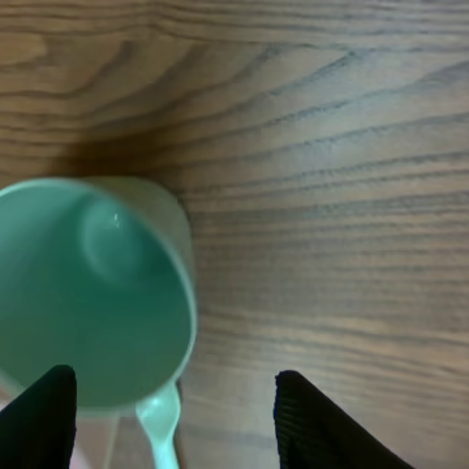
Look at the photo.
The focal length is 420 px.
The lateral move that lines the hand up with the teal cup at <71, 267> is 1.9 in left.
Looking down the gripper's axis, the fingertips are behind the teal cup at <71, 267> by 3.7 in.
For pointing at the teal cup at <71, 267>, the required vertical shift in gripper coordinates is down.
